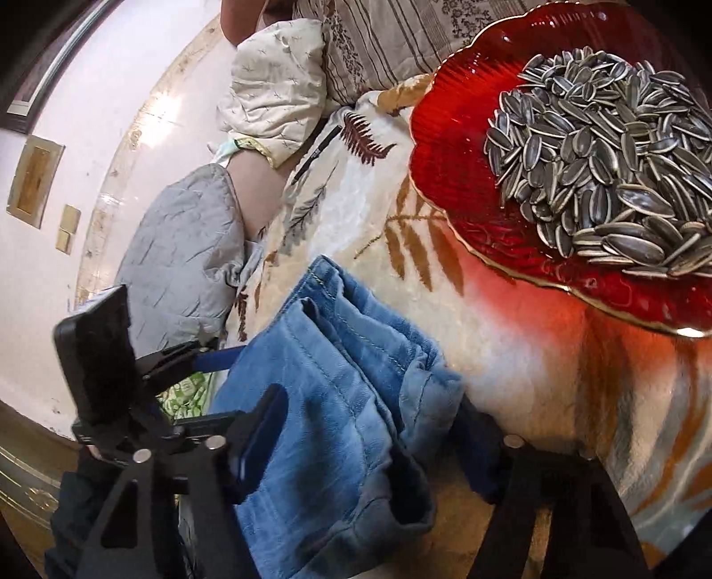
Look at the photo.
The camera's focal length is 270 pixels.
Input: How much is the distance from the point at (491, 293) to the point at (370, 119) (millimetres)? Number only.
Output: 324
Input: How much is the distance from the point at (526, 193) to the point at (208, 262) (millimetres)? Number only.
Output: 505
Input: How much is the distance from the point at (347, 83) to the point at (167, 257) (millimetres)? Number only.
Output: 490
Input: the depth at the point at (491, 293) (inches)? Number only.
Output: 5
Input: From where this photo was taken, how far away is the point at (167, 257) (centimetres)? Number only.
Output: 46
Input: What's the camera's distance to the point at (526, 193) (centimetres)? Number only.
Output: 10
